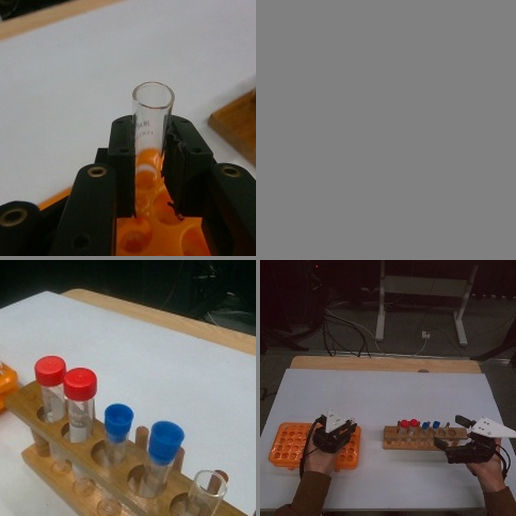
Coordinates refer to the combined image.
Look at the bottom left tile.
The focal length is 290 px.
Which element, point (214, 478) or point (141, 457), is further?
point (141, 457)

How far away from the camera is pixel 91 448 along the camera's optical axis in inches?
7.36

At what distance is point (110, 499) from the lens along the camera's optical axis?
0.233m

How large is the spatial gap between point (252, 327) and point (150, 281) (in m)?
0.744

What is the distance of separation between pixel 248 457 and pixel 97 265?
5.442 feet

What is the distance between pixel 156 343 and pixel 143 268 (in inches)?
50.23

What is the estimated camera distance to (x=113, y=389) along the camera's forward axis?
0.375m

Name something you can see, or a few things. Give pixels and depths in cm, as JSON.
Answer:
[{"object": "wooden rack", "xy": [46, 466], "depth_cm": 25.9}]

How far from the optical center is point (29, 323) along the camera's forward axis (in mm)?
533

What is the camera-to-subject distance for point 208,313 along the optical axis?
6.718 ft

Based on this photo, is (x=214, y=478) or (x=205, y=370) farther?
(x=205, y=370)

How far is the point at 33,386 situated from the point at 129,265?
1.552 m

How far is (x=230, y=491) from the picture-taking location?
26.1cm

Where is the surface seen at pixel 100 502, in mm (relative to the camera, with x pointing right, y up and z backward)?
(-23, -92, -231)

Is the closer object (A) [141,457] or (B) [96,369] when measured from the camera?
(A) [141,457]

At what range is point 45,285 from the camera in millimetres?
1416

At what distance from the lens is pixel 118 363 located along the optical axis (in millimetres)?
424

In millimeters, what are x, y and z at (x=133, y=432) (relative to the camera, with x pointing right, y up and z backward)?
(5, -49, -315)
